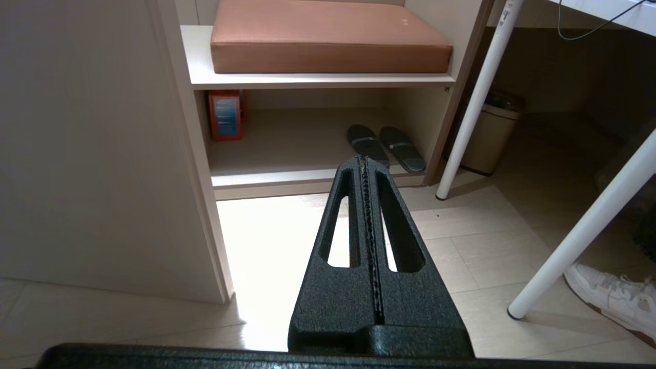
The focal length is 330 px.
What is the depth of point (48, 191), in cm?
62.1
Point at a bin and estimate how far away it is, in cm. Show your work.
Location: (487, 138)
Endpoints: (476, 173), (508, 94)
Span in pixels = √((508 − 476)² + (173 − 94)²) = 85 px
Physical span ≈ 32.6 cm
Depth = focal length × physical span ÷ span in pixels = 330 × 32.6 ÷ 85 = 126.6 cm
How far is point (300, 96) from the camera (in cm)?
146.4
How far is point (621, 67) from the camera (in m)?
1.656
